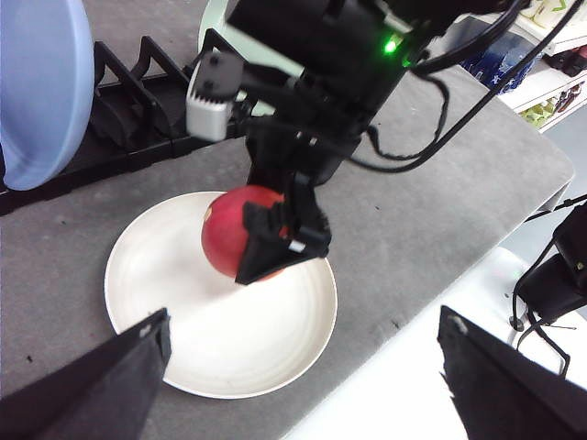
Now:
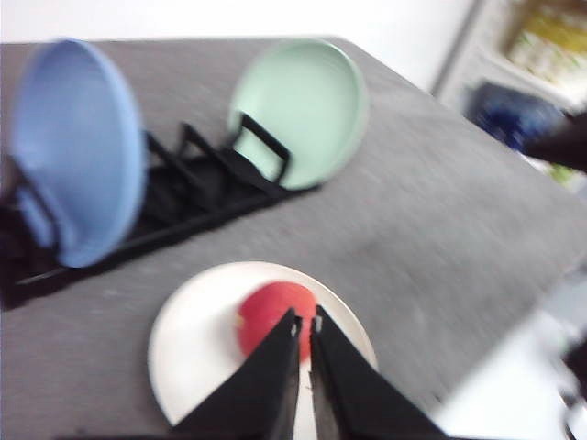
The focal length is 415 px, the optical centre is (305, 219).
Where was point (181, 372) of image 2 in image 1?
[139, 300]
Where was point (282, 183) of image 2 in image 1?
[250, 110]
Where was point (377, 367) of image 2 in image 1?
[341, 298]
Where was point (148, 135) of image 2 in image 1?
[99, 46]
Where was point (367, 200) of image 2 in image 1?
hidden
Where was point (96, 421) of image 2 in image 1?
[50, 347]
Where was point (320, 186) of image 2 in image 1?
hidden
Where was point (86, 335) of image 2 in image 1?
[37, 262]
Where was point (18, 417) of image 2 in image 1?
out of view
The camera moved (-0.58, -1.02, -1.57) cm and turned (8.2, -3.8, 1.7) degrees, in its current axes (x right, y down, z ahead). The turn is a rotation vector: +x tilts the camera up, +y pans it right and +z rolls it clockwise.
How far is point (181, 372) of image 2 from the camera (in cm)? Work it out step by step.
In image 1: (139, 300)
Lens distortion: small
Without the rotation = (139, 300) rotated by (-8.2, 3.8, -1.7) degrees = (168, 366)
Disparity in x = 168 - 181 = -13 px
Pixels from centre = 168 - 305 = -137 px
Depth = (focal length * move right - pixels from centre * move ahead) / disparity = (415 * (-0.58) - (-137) * (-1.57)) / (-13) = (-240.7 - 215.09) / (-13) = -455.79 / (-13) = 35.1 cm
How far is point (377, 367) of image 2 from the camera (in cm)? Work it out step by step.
In image 1: (341, 298)
Lens distortion: small
Without the rotation = (341, 298) rotated by (-8.2, 3.8, -1.7) degrees = (374, 361)
Disparity in y = 361 - 367 = -6 px, too small to triangulate
Depth by eye ~ 42.7 cm
